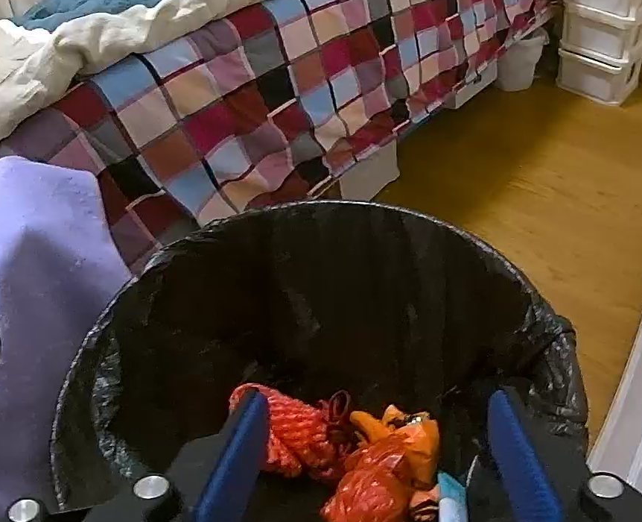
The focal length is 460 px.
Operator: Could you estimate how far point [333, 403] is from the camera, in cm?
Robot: Somewhere near 31.0 centimeters.
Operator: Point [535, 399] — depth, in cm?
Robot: 18.5 centimeters or so.
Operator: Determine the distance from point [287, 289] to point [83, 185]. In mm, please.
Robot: I'd say 209 millimeters.
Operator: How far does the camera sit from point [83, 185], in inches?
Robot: Its depth is about 14.1 inches.
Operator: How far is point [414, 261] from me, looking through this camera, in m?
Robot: Close to 0.277 meters.
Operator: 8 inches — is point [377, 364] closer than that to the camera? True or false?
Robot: false
